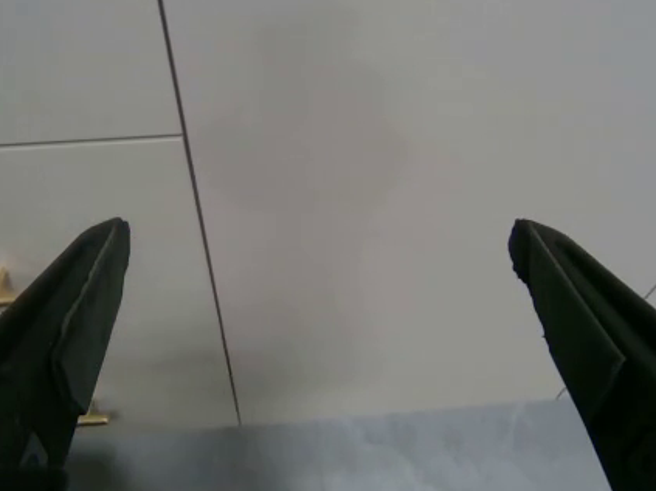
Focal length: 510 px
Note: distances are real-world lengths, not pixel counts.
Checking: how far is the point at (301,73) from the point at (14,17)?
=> The distance is about 15.9 cm.
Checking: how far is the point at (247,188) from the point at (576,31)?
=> The distance is about 23.0 cm.
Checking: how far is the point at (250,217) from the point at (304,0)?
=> The distance is about 16.6 cm.
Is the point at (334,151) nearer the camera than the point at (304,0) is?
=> No
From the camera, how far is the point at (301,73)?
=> Around 30.9 cm.
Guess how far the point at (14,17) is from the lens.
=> Close to 25.2 cm.
